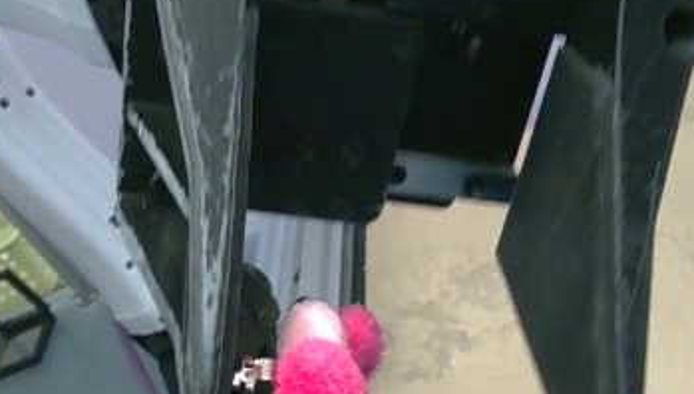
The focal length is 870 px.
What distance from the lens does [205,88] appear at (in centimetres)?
14.2

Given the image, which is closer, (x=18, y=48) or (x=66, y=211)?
(x=66, y=211)

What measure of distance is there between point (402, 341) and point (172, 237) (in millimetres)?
486

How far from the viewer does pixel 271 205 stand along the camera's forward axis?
202mm

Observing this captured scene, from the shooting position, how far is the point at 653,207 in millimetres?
150

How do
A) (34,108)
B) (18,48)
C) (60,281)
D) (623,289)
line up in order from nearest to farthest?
1. (623,289)
2. (34,108)
3. (18,48)
4. (60,281)

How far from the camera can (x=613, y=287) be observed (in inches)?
5.68

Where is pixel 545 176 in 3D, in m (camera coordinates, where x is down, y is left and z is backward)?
(-0.004, -0.040, -0.178)

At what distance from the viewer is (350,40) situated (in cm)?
18.4

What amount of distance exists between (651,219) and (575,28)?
0.159 ft

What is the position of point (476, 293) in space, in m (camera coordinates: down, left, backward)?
(0.073, -0.097, -0.651)

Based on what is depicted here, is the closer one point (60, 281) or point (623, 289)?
point (623, 289)

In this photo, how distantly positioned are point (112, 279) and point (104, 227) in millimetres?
33

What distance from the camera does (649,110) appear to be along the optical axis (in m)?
0.15

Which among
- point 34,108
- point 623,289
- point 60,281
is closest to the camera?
point 623,289

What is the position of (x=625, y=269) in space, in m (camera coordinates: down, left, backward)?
(0.012, -0.047, -0.145)

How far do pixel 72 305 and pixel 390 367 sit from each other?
1.425 ft

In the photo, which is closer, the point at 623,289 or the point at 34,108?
the point at 623,289

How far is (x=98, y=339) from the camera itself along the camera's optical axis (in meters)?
0.84

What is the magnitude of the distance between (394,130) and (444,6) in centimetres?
2.9

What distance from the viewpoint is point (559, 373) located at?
0.510ft

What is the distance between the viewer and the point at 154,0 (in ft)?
0.57

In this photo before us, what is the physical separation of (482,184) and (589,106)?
0.05 meters
